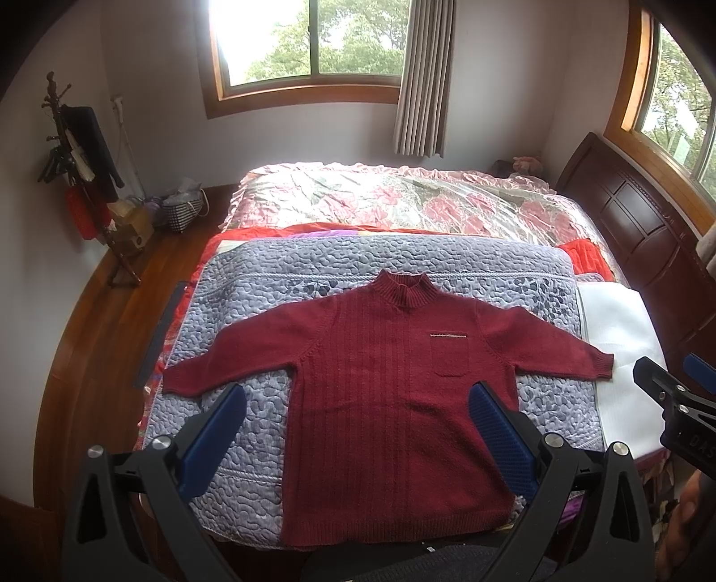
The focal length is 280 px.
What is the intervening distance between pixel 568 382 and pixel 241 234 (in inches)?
47.55

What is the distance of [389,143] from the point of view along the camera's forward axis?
5.865 ft

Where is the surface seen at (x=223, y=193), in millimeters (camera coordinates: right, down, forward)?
(-1173, -966, 2050)

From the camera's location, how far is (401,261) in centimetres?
71.1

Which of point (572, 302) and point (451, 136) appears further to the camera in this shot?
point (451, 136)

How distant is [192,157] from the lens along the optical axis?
1.753 metres

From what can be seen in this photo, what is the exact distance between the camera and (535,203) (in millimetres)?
1195

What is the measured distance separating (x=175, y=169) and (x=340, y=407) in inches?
96.65

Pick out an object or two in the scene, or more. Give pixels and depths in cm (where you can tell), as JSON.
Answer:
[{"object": "lilac quilted blanket", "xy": [251, 403]}, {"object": "coat rack", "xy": [85, 179]}, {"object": "dark red knitted sweater", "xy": [385, 403], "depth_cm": 51.2}, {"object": "pink floral cover", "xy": [403, 202], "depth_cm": 127.1}]

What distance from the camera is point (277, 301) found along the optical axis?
2.163 feet

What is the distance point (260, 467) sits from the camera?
1.383 ft

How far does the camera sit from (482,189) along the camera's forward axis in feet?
4.386

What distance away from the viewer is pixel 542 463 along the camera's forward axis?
0.061 meters

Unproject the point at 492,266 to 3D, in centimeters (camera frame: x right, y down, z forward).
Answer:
(36.7, -10.4, 68.1)

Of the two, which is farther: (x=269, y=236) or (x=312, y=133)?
(x=312, y=133)

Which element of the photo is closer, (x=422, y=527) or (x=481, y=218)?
(x=422, y=527)

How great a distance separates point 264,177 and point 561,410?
1.643m

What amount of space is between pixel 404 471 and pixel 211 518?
1.358ft
